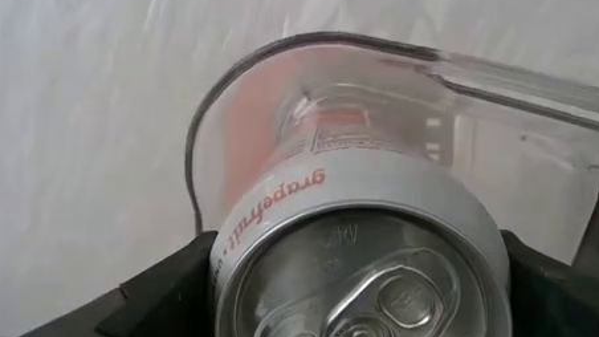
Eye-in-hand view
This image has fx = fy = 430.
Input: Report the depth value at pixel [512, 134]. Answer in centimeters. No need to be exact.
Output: roughly 20 centimeters
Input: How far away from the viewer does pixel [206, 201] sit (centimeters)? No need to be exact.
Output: roughly 21 centimeters
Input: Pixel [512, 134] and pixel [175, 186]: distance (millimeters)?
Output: roughly 163 millimeters
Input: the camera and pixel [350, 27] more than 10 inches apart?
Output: no
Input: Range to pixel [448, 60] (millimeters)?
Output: roughly 191 millimeters
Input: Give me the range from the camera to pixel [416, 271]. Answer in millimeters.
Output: roughly 79 millimeters
